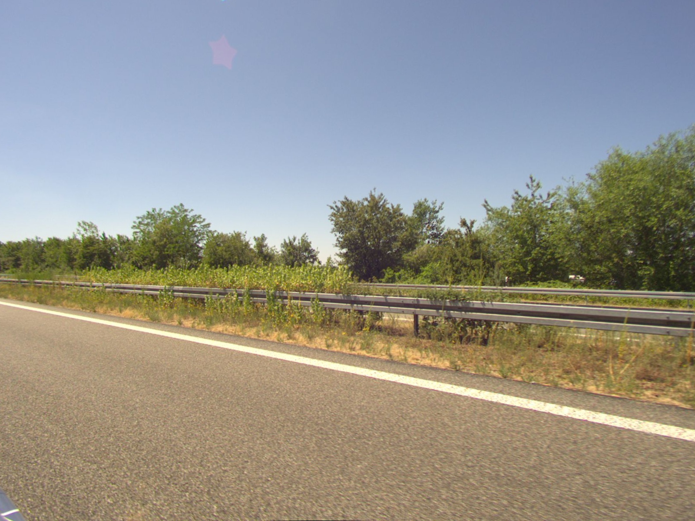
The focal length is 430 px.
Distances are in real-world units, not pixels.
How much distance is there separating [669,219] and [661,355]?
2029 centimetres

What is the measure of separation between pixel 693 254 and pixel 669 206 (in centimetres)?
250

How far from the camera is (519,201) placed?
93.7ft

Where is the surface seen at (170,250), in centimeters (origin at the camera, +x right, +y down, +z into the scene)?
(-2286, -121, 5443)

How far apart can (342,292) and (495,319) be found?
3.37 m

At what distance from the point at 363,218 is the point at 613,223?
16.7m

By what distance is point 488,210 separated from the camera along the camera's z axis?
3123cm

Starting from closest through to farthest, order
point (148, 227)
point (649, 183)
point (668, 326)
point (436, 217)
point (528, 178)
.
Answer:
point (668, 326), point (649, 183), point (528, 178), point (436, 217), point (148, 227)

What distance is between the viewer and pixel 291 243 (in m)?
44.5

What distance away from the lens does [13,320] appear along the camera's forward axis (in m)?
11.5

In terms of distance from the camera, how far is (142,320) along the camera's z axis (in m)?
11.5

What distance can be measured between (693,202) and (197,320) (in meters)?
23.8

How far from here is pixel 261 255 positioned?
1958 inches

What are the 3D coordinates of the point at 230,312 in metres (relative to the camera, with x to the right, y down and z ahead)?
(-3.01, 1.30, 10.89)

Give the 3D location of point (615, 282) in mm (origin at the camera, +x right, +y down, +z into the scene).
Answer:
(15185, 1241, 25790)

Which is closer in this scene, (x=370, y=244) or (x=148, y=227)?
(x=370, y=244)

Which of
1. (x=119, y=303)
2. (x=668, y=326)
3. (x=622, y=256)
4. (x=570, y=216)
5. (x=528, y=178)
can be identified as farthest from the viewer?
(x=528, y=178)

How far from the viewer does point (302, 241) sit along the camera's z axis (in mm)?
44604

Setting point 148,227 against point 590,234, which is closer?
point 590,234

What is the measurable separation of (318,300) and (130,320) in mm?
5638

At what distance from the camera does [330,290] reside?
9.72 m

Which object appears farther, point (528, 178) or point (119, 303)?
point (528, 178)

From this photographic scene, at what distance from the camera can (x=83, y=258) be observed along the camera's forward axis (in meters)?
68.9
